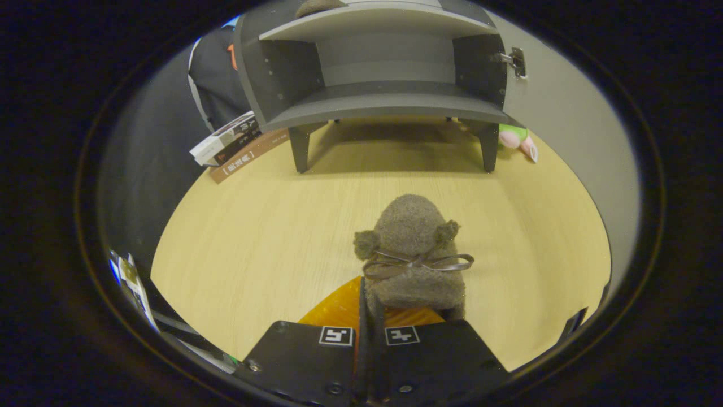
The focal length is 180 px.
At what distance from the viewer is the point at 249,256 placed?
212mm

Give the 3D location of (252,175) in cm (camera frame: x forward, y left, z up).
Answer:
(35.8, 26.0, 9.2)

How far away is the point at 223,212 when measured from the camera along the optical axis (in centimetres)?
28.9

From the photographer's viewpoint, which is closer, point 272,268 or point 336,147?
point 272,268

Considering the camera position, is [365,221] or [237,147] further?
[237,147]

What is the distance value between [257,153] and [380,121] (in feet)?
1.118

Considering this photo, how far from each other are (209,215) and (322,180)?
276mm

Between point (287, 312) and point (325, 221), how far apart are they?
0.140 m

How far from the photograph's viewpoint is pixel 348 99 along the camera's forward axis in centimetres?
22.3

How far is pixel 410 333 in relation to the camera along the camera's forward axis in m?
0.063

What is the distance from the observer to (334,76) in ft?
1.149

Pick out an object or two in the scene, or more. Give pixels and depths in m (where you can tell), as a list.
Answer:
- brown fuzzy shoe [415,237]
- grey shoe cabinet [383,104]: 0.185 m
- cabinet door [564,113]

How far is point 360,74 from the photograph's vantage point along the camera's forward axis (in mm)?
344

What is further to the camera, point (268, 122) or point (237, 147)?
point (237, 147)

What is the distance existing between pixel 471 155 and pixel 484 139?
0.074 meters

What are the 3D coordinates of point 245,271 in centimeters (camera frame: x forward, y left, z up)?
(19.6, 16.0, -9.1)

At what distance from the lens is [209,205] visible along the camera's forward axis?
0.318m

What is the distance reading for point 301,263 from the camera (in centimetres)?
19.9
